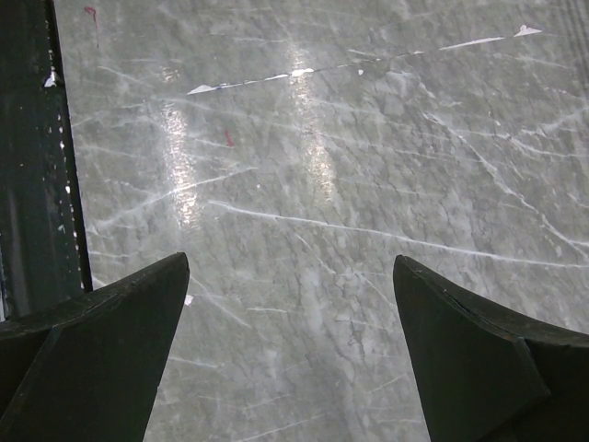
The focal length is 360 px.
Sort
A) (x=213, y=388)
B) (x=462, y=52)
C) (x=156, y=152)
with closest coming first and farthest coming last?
(x=213, y=388)
(x=156, y=152)
(x=462, y=52)

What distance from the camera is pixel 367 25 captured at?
1.069 feet

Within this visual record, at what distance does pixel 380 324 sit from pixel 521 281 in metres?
0.126

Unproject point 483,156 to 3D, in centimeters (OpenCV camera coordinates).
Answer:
(15.9, -5.5, 31.4)

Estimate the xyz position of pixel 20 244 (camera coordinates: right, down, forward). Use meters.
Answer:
(-0.226, 0.020, 0.289)

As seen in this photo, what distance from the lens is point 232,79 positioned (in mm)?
315

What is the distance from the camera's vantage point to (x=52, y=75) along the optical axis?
309 millimetres

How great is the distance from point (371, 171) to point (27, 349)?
27.5cm

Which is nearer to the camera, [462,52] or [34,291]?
[34,291]

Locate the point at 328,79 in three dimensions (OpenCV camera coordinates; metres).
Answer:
(0.024, -0.123, 0.318)

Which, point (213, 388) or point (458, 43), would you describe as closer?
point (213, 388)

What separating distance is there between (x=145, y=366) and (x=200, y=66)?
27.4 centimetres

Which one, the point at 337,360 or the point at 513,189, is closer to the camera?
the point at 337,360

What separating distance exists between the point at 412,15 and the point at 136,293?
34.0 centimetres

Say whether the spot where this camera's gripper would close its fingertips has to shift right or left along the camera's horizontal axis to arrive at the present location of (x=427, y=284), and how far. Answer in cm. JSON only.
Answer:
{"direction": "right", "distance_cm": 4.4}

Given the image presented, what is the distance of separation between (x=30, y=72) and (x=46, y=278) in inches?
6.97

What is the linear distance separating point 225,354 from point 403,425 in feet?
0.497

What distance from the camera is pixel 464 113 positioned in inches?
12.54

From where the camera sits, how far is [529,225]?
30.8cm

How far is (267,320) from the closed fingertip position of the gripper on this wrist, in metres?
0.156

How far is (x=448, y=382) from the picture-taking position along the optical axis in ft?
0.306

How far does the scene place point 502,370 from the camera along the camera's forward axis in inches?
2.70

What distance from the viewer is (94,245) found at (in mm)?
293

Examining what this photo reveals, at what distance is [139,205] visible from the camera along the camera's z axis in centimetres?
29.8

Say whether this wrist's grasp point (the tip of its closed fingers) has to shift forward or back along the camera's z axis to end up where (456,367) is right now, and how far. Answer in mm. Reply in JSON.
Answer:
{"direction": "back", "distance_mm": 60}

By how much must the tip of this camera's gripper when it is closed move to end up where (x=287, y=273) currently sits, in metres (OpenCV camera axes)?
(-0.006, 0.026, 0.146)

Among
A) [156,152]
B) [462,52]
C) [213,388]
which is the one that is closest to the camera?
[213,388]
